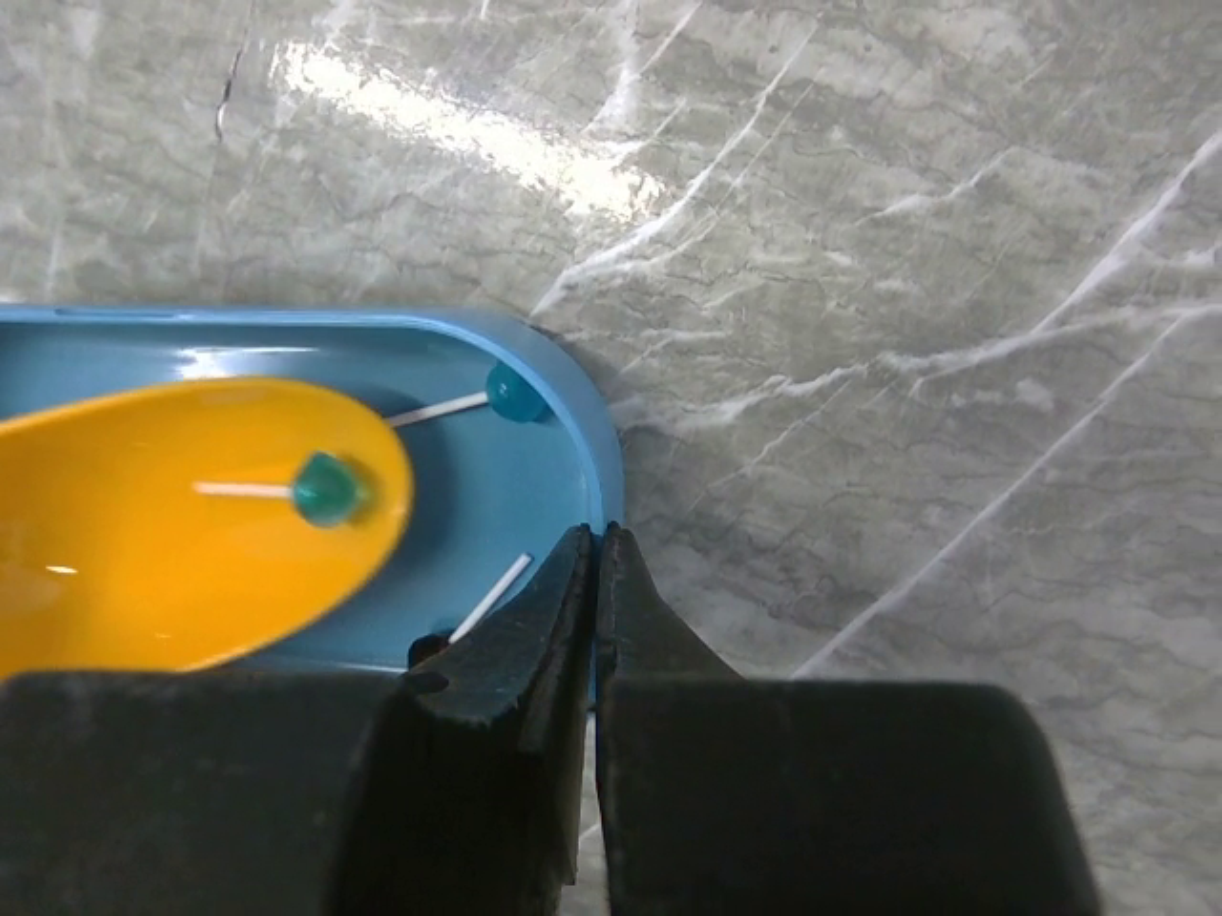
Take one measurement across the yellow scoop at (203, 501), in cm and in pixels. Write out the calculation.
Physical span ≈ 6.2 cm
Endpoints: (199, 381), (210, 662)
Span in pixels = √((210 - 199)² + (662 - 381)²) = 281 px
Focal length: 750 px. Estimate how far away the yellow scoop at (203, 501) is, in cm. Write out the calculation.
Depth = focal length × physical span / span in pixels = 750 × 6.2 / 281 = 16.5 cm
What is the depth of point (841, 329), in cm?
16.6
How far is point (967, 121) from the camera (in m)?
0.154
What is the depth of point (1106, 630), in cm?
17.1
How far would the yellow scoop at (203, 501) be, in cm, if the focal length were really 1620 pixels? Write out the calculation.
Depth = focal length × physical span / span in pixels = 1620 × 6.2 / 281 = 35.7 cm
